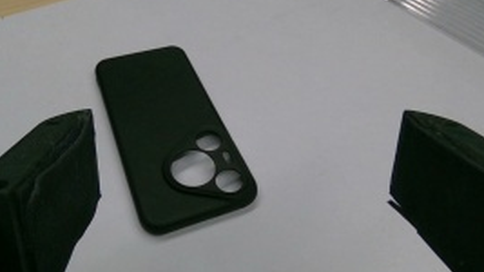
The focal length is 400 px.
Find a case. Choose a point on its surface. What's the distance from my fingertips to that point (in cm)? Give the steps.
Where the fingertips would meet: pixel (256, 139), depth ~ 11.2 cm
Case: pixel (167, 136), depth ~ 27.6 cm
Ahead = object depth - fingertip depth = 27.6 - 11.2 = 16.4 cm
Right of the fingertips ~ -4.7 cm
Down from the fingertips ~ 0.1 cm
Distance = sqrt(ahead**2 + right**2 + down**2) = sqrt(16.4**2 + (-4.7)**2 + 0.1**2) = 17.1 cm
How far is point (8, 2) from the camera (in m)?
0.419
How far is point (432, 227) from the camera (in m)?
0.086
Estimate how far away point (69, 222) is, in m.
0.082
